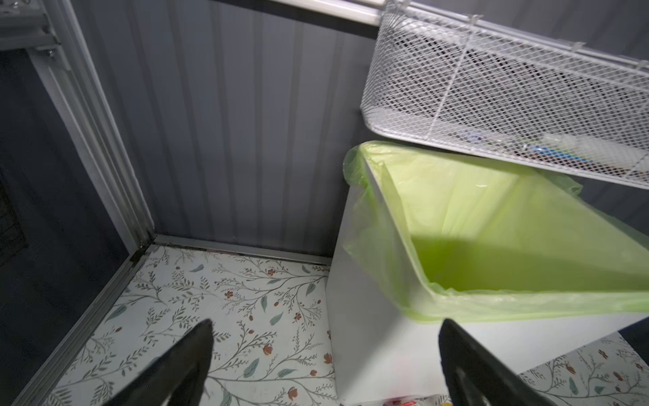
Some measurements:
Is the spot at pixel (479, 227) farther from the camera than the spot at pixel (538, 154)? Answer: Yep
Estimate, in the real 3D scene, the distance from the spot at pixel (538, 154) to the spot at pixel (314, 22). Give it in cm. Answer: 32.8 cm
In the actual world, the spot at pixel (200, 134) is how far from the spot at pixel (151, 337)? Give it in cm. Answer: 33.0 cm
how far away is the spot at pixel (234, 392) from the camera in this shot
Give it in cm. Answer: 34.5 cm
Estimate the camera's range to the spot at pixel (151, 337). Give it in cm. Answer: 37.8 cm
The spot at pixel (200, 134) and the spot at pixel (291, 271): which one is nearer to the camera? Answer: The spot at pixel (200, 134)
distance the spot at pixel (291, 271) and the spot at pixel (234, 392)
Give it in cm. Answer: 22.0 cm
